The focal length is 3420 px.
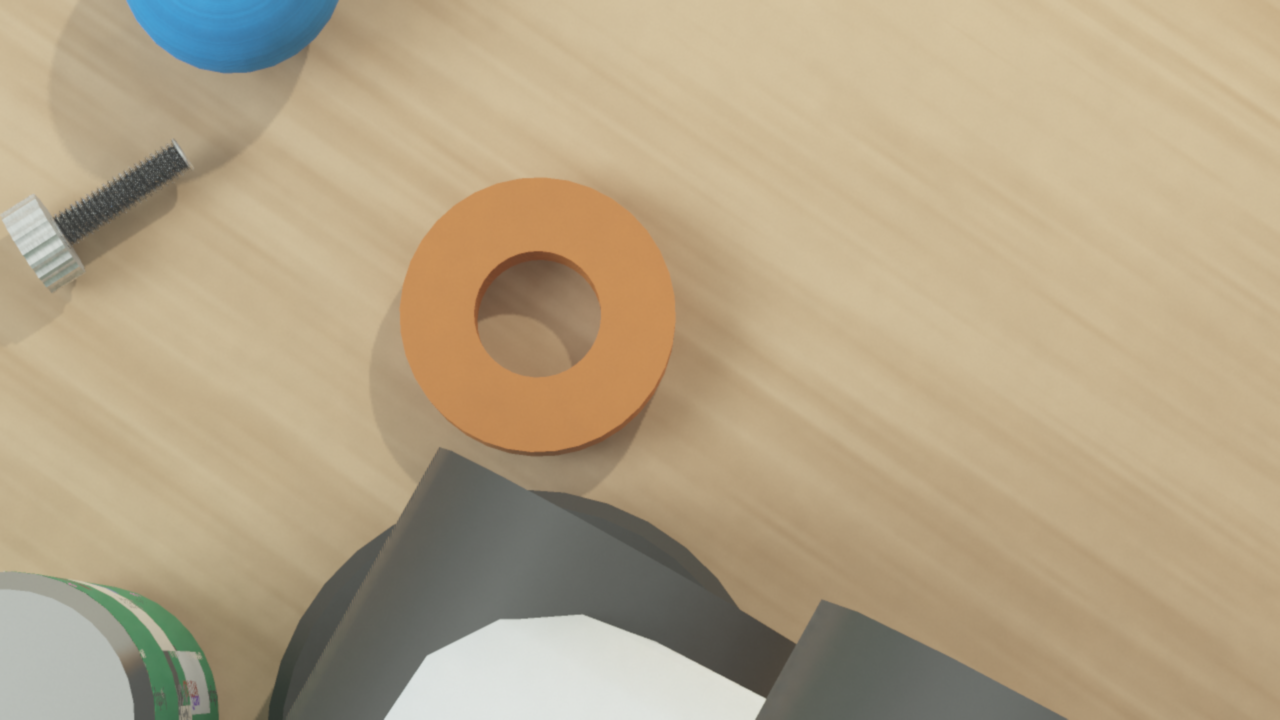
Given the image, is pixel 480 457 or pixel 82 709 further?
pixel 480 457

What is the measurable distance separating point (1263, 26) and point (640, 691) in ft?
1.120

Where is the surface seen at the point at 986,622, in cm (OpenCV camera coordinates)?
(8.8, 6.7, 87.1)

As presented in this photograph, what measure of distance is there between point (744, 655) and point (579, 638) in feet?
0.191

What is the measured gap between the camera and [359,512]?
874 millimetres

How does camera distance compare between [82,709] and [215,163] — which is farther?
[215,163]

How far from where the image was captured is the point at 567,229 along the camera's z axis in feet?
2.826

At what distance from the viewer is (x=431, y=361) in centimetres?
85.8

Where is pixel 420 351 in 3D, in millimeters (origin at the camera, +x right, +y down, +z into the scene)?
(-55, -2, 859)

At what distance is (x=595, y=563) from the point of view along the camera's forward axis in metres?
0.724

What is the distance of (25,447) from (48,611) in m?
0.133

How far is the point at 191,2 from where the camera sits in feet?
2.737

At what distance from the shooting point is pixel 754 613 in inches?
34.32

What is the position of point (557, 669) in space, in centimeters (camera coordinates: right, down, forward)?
(-1.6, 6.0, 66.2)

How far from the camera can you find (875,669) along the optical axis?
46.9 cm

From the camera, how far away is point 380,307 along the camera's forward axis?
34.60 inches

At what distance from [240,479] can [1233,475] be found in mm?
254

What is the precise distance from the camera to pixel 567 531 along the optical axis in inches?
28.55

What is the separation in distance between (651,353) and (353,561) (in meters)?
0.091

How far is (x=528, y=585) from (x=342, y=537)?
158 millimetres
